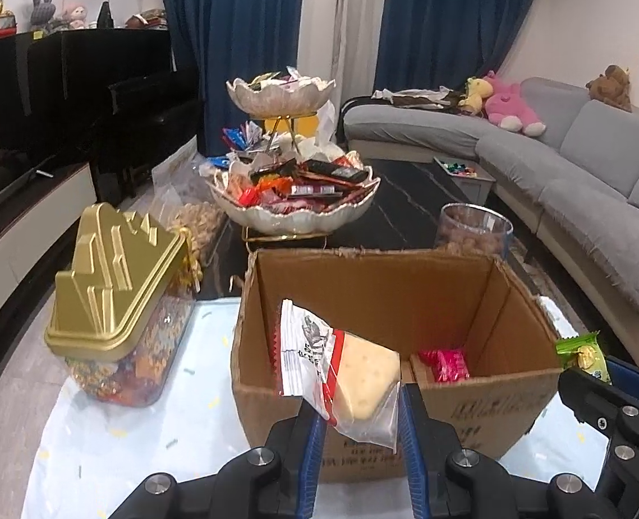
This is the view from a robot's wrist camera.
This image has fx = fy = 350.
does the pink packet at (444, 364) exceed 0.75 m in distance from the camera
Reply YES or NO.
NO
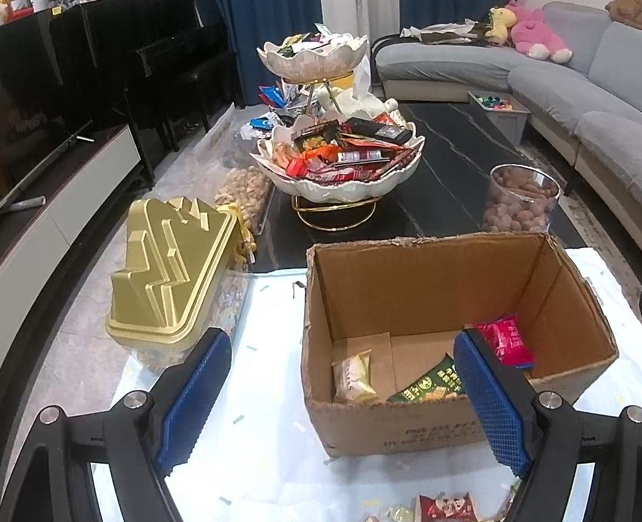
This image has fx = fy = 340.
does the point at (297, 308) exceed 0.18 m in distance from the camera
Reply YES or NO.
YES
